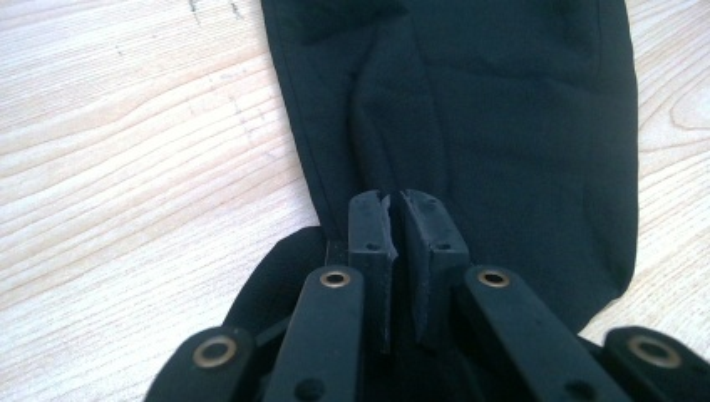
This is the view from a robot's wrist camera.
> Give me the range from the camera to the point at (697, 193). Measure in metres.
Close to 0.144 metres.
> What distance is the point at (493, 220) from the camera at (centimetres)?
12.9 centimetres from the camera.
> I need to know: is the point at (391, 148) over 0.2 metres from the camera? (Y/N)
N
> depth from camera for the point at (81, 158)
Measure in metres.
The camera is 0.154 metres from the point at (81, 158).
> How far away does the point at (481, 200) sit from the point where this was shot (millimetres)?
Depth: 134 millimetres.
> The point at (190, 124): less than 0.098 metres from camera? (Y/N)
N
